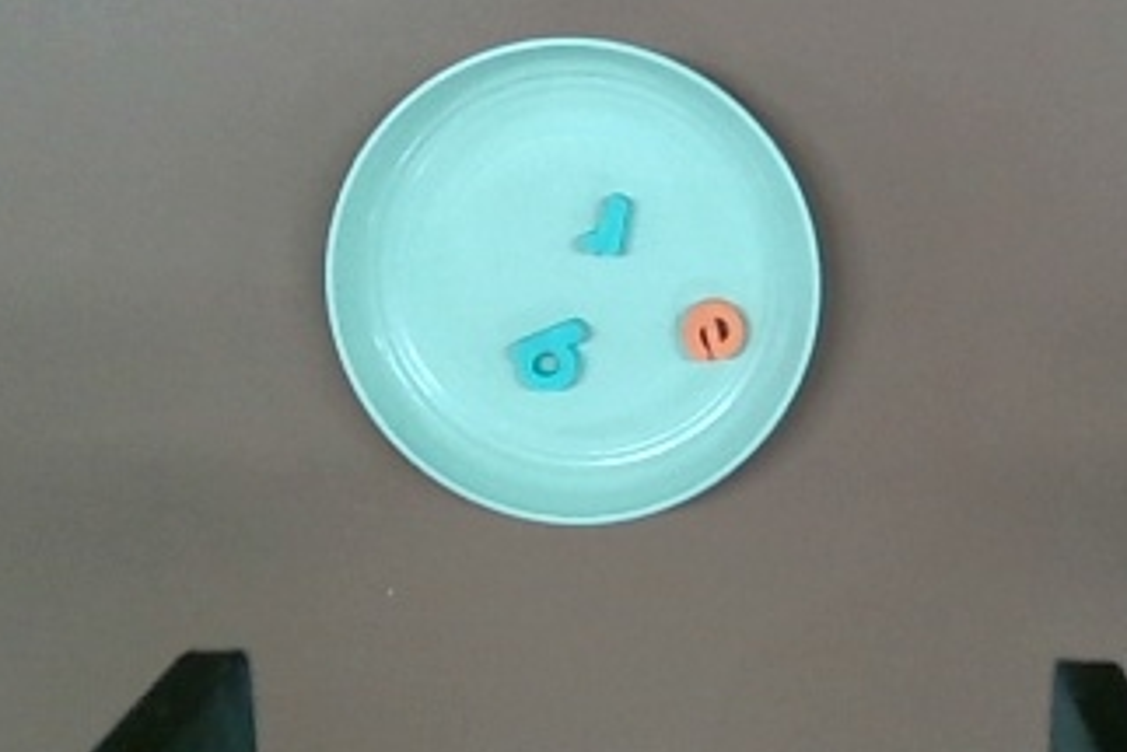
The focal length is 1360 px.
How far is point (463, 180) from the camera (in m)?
0.56
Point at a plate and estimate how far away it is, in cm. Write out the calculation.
Location: (572, 246)
Edge pixels: (327, 281), (820, 281)
Span in pixels = 820 − 327 = 493 px
Real span ≈ 19.9 cm
Distance from the camera = focal length × real span ÷ span in pixels = 1360 × 19.9 ÷ 493 = 54.9 cm
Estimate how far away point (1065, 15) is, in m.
0.54
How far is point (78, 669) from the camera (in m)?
0.60
